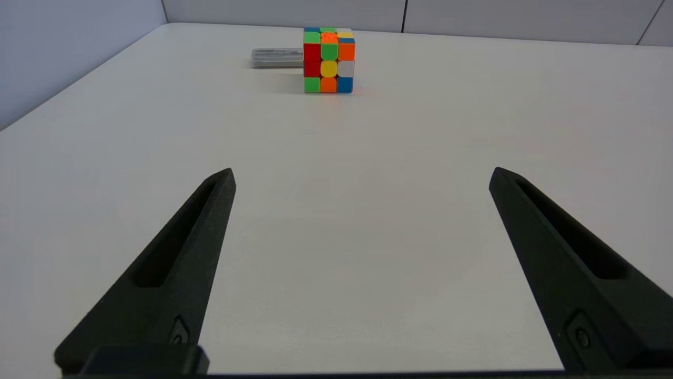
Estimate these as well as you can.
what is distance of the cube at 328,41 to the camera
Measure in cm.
I'd say 35.9 cm.

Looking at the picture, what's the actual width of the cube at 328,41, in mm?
About 55 mm.

